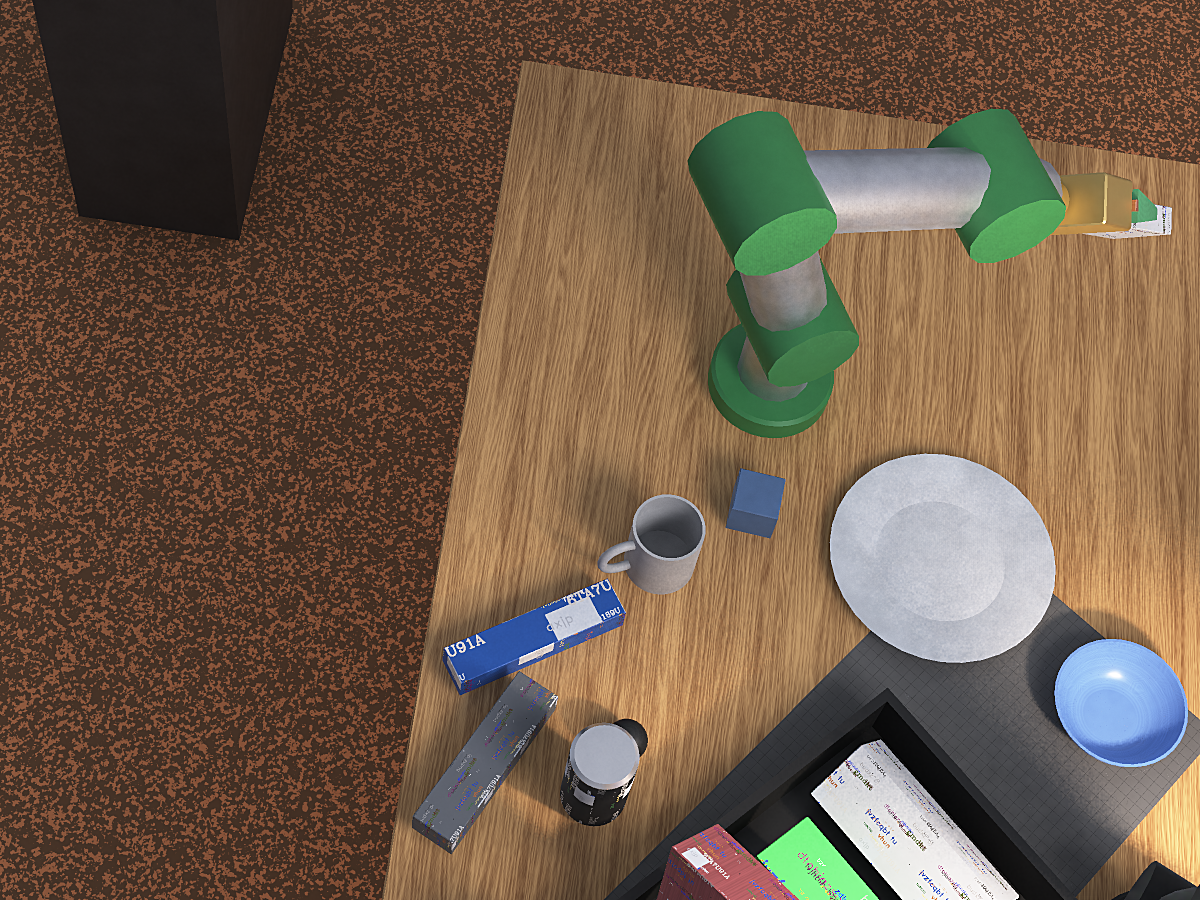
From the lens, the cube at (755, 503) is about 2.2 metres away.
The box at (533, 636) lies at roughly 2.1 metres from the camera.
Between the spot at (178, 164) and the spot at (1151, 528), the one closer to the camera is the spot at (1151, 528).
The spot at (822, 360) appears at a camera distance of 2.2 metres.
